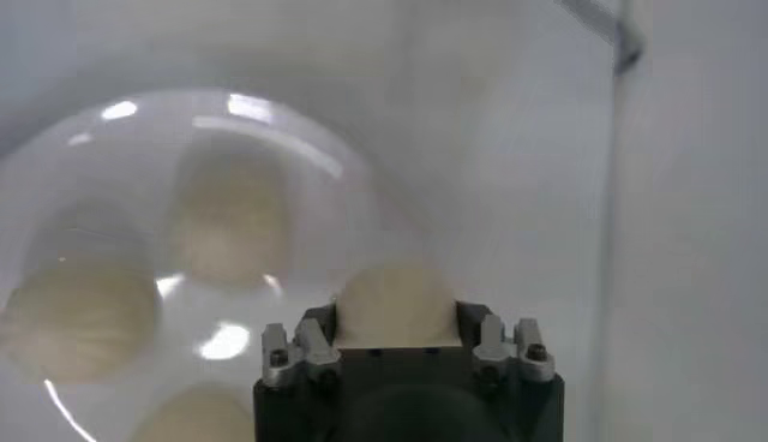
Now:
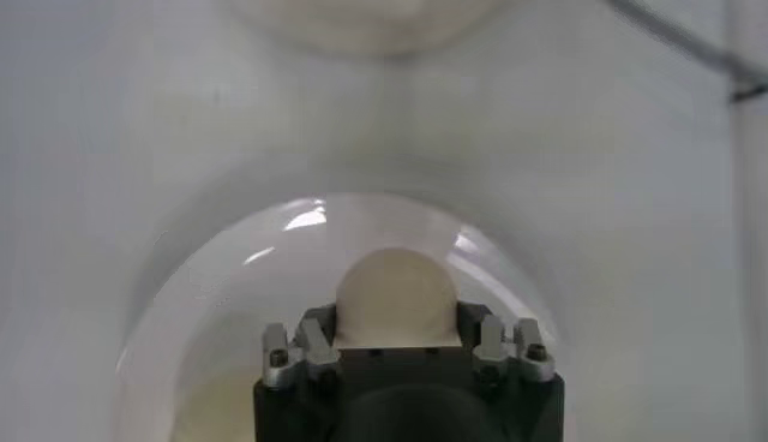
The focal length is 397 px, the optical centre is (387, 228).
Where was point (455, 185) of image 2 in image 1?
[341, 103]
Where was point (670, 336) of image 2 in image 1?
[528, 269]
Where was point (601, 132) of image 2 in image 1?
[490, 72]
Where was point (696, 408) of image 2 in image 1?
[542, 334]
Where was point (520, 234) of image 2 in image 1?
[400, 158]
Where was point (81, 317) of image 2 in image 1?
out of view
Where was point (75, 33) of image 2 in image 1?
out of view
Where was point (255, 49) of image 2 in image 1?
out of view
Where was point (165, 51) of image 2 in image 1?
out of view
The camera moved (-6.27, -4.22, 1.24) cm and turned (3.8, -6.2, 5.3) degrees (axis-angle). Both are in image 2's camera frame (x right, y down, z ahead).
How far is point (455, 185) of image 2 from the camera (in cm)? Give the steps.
Match in image 1: (341, 103)
Lens distortion: small
With the camera's turn undone = (341, 103) rotated by (-3.8, 6.2, -5.3) degrees = (375, 135)
Shift in x = 375 - 455 = -80 px
Pixels from centre = 375 - 387 = -12 px
Depth = (focal length * move right - pixels from centre * move ahead) / shift = (397 * (-6.27) - (-12) * 1.24) / (-80) = (-2489.19 - (-14.88)) / (-80) = -2474.31 / (-80) = 30.9 cm
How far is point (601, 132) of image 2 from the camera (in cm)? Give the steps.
Match in image 1: (490, 72)
Lens distortion: small
With the camera's turn undone = (490, 72) rotated by (-3.8, 6.2, -5.3) degrees = (520, 86)
Shift in x = 520 - 601 = -81 px
Pixels from centre = 520 - 387 = 133 px
Depth = (focal length * move right - pixels from centre * move ahead) / shift = (397 * (-6.27) - 133 * 1.24) / (-81) = (-2489.19 - 164.92) / (-81) = -2654.11 / (-81) = 32.8 cm
